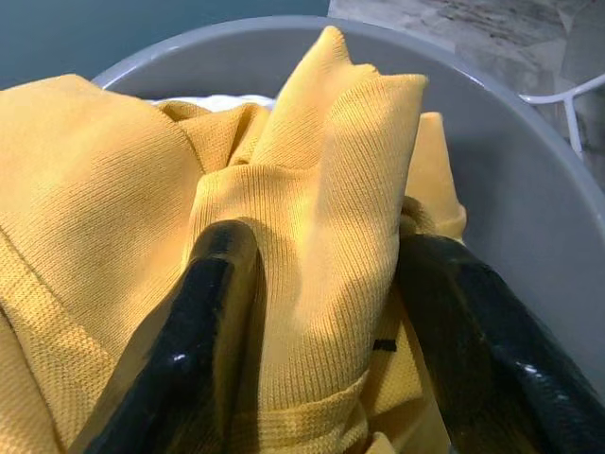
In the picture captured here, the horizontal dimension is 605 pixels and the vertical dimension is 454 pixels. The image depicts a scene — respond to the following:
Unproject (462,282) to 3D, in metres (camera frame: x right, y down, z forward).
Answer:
(0.028, 0.010, 0.068)

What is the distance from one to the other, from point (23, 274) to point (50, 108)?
5.7 cm

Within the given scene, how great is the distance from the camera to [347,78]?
13.3cm

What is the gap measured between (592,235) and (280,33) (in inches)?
8.20

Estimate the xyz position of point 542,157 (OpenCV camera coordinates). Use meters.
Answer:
(0.138, -0.041, 0.222)

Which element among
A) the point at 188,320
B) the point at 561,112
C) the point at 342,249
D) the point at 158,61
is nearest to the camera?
the point at 188,320

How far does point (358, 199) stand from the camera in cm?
8.7

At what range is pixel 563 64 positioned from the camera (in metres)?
1.096

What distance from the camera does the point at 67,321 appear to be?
3.30 inches

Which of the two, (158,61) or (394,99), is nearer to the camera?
(394,99)

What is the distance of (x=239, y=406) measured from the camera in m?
0.074

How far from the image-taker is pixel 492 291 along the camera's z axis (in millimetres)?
65

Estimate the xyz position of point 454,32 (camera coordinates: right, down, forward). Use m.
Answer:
(0.423, -0.553, 1.082)

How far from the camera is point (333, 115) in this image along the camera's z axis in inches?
4.00

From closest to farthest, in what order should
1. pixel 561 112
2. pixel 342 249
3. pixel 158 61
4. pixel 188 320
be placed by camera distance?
pixel 188 320 < pixel 342 249 < pixel 158 61 < pixel 561 112

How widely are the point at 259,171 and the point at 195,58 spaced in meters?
0.137

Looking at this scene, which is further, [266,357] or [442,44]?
[442,44]

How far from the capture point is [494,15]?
113.3cm

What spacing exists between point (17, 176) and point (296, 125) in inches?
3.08

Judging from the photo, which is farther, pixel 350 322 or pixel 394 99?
pixel 394 99

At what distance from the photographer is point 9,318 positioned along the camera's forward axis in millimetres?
80

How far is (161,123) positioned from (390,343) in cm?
9.5

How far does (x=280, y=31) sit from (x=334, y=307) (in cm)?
20.3
